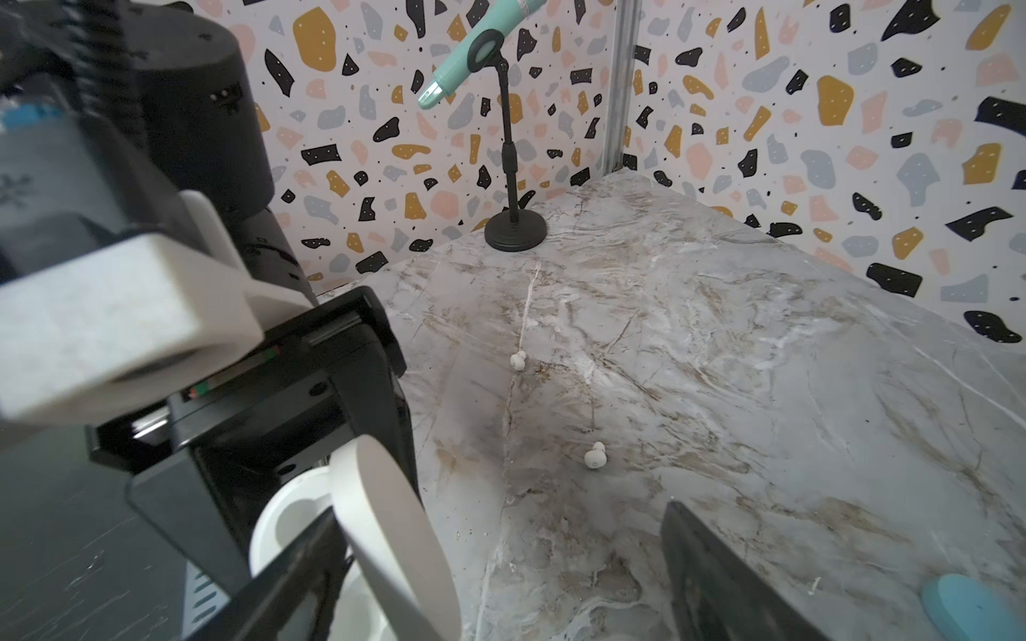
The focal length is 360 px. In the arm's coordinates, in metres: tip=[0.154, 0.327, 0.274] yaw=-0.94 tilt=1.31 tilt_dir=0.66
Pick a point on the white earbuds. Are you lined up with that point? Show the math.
White earbuds: at (593, 455)
Where the gripper would land, going straight down: below the image
Error right in the image ≈ 0.064 m
Error up in the image ≈ 0.145 m
Image right, in the arm's axes = (cos(yaw), sin(yaw)) = (cos(-0.94), sin(-0.94)) = (0.590, -0.808)
Image up, in the arm's axes = (-sin(yaw), cos(yaw)) = (0.808, 0.590)
Move = error right × image right + error up × image up = 0.064 × (0.590, -0.808) + 0.145 × (0.808, 0.590) = (0.155, 0.034) m
Target = tip + move = (0.154, 0.327) + (0.155, 0.034) = (0.309, 0.361) m
Length of the move = √(0.155² + 0.034²) = 0.159 m
Lined up (within 0.02 m)? 0.159 ≥ 0.02, so no
